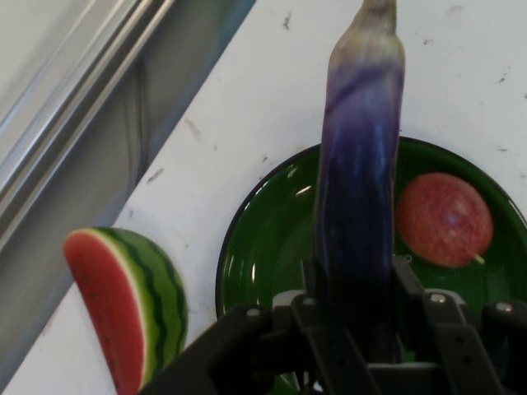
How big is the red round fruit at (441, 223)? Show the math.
Physical size ~ 6.2 cm
Edges: (424, 259), (464, 180)
Apparent size = sqrt((464 - 424)**2 + (259 - 180)**2) = 89 px
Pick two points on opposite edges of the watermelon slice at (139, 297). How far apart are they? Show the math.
Physical size ~ 7.3 cm
Edges: (90, 317), (181, 282)
Apparent size = sqrt((181 - 90)**2 + (317 - 282)**2) = 97 px
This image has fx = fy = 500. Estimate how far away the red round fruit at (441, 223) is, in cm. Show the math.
Distance = focal length * physical size / apparent size = 500 * 6.2 / 89 = 34.8 cm
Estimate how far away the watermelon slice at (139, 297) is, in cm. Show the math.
Distance = focal length * physical size / apparent size = 500 * 7.3 / 97 = 37.6 cm
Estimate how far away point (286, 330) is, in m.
0.132
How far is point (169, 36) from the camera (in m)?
0.609
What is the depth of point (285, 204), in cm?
40.1
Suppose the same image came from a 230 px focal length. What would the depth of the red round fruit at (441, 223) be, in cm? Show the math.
Distance = focal length * physical size / apparent size = 230 * 6.2 / 89 = 16.0 cm
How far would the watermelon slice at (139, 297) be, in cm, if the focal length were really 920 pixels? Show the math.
Distance = focal length * physical size / apparent size = 920 * 7.3 / 97 = 69.2 cm
